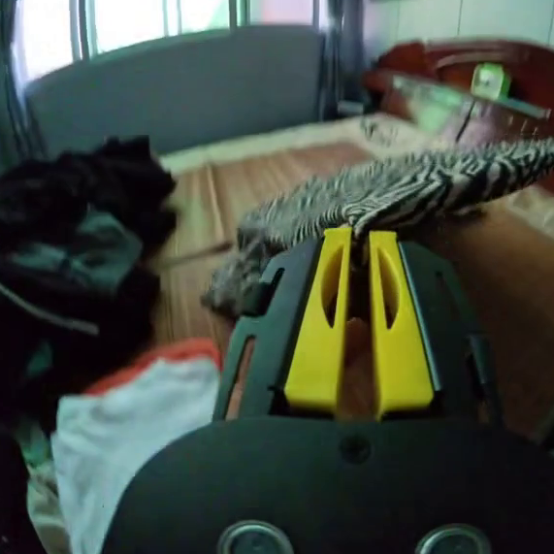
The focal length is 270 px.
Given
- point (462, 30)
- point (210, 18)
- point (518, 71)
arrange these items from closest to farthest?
point (518, 71) → point (462, 30) → point (210, 18)

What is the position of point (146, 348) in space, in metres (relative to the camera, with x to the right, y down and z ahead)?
(-0.373, 0.204, 0.744)

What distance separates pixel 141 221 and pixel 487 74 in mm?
1925

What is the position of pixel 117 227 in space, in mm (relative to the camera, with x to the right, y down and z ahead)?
(-497, -130, 785)

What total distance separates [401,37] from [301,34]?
0.938 m

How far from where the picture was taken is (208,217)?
1.146 m

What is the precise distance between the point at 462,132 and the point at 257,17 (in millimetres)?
2146

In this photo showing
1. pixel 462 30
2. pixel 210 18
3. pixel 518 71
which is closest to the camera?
pixel 518 71

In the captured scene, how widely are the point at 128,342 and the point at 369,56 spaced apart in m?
2.988

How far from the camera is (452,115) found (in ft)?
4.270

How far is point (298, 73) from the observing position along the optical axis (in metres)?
2.161

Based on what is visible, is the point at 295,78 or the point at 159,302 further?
the point at 295,78

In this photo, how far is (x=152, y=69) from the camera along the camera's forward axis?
1.834m

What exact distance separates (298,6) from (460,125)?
2.010 metres

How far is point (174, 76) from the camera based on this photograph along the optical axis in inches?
75.66

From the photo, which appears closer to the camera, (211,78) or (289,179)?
(289,179)

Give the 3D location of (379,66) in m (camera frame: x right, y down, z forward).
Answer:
(0.849, -1.966, 1.936)

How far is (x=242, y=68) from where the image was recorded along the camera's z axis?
6.652ft

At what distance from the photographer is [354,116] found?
81.84 inches

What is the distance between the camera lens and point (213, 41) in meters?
1.809

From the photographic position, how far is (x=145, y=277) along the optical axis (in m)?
0.809

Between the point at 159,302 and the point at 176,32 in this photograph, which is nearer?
the point at 159,302

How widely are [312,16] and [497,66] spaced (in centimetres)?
190.8
